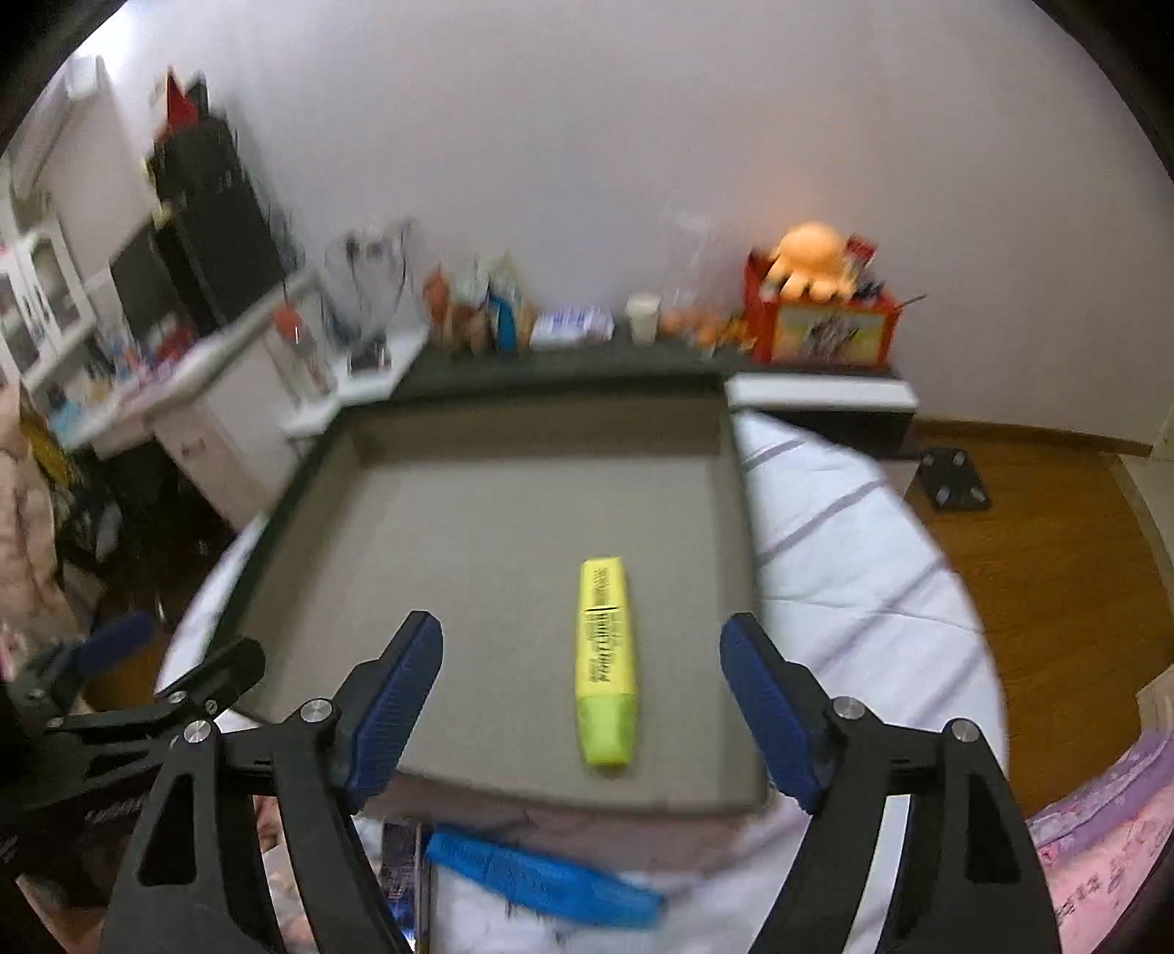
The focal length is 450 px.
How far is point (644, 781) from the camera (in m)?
0.170
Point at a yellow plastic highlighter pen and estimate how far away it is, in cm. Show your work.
Location: (607, 660)
Edges: (575, 663), (635, 663)
Size in pixels = 635 − 575 = 60 px
Real size ≈ 2.7 cm
Distance from the camera = focal length × real size / size in pixels = 450 × 2.7 / 60 = 20.2 cm
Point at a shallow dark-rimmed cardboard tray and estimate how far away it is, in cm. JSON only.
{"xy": [742, 470], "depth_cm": 20.9}
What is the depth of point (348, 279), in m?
1.038
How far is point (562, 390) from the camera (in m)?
0.287
